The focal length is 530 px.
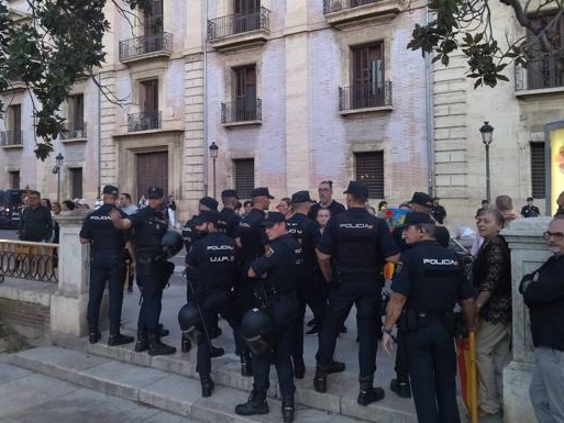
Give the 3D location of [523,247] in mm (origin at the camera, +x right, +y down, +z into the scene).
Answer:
(1845, 277, 4069)

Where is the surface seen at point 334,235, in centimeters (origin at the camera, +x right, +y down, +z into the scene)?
(49, 22, 490)

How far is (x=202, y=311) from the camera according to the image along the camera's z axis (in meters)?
5.14

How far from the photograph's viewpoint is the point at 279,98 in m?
20.7

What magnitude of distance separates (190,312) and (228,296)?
42 cm

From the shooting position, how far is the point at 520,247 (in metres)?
4.08

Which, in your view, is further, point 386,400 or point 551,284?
point 386,400

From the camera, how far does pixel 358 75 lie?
772 inches

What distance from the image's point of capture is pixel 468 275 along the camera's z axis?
471cm

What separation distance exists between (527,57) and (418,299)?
284 centimetres

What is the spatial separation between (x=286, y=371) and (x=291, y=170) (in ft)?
52.1

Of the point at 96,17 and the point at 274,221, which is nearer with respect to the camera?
the point at 274,221

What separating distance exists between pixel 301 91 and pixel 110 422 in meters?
16.6

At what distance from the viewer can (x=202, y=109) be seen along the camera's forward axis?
22.5m

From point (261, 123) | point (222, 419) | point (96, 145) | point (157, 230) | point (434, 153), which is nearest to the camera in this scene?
point (222, 419)

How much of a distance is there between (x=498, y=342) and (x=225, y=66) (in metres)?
19.4

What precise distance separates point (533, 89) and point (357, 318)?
45.9ft

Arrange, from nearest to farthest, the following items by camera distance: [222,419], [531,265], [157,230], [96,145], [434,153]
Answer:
[531,265] → [222,419] → [157,230] → [434,153] → [96,145]

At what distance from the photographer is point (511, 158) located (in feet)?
54.0

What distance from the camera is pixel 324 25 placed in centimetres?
1967

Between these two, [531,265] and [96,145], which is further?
[96,145]

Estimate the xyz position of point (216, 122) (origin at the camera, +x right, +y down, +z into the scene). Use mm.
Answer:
(-2798, -3773, 22267)

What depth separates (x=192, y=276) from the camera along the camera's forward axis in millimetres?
5234
